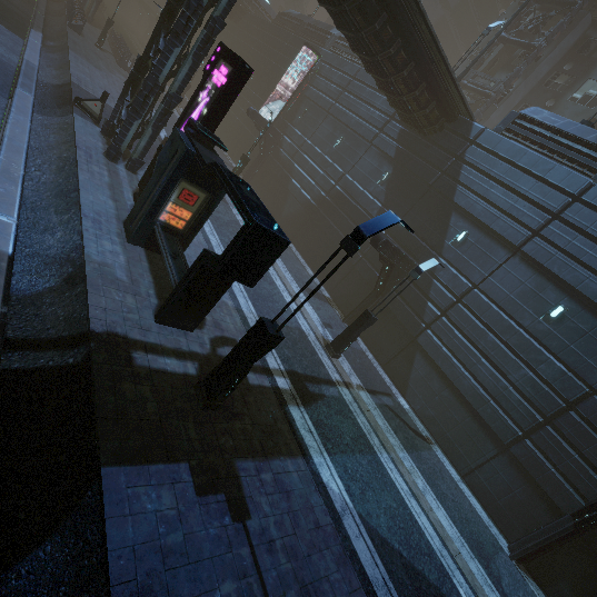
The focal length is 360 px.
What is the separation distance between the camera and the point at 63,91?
59.1ft

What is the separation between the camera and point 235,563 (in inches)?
223

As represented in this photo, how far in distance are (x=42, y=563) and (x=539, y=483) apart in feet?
51.0

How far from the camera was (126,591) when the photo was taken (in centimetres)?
439

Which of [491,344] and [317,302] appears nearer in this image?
[491,344]

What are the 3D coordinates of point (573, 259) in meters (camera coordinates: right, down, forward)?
(11.08, -1.54, 14.99)

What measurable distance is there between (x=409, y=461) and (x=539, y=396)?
232 inches

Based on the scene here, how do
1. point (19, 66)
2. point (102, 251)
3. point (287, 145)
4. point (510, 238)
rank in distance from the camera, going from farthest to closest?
1. point (287, 145)
2. point (19, 66)
3. point (510, 238)
4. point (102, 251)

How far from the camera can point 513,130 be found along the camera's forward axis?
18.5m

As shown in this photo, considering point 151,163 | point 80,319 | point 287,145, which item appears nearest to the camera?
point 80,319

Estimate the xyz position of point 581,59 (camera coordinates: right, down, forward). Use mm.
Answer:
(23058, -19433, 30933)

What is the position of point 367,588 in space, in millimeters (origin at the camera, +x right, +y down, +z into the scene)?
(1414, 6010, 7185)

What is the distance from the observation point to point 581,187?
15.4 meters

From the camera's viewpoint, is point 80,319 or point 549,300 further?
point 549,300

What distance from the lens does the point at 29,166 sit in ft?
39.5

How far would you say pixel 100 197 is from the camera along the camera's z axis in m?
11.7

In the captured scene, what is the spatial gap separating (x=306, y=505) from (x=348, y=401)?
5.64 m

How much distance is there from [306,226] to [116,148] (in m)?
14.0

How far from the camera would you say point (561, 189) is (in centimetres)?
1588

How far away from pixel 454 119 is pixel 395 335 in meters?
12.1

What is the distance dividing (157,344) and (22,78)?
15.7 meters

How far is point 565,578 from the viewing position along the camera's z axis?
40.3 ft

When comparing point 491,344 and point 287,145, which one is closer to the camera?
point 491,344
